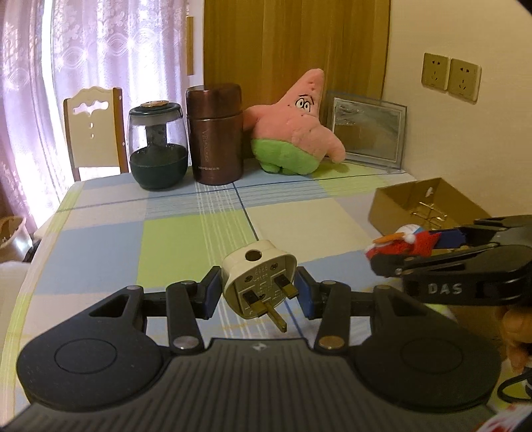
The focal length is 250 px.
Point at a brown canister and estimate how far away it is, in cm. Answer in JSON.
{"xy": [213, 107], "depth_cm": 41.7}
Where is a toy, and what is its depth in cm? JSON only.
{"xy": [291, 141], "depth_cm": 46.8}
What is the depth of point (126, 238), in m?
0.348
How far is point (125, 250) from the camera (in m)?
0.327
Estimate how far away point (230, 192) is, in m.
0.472
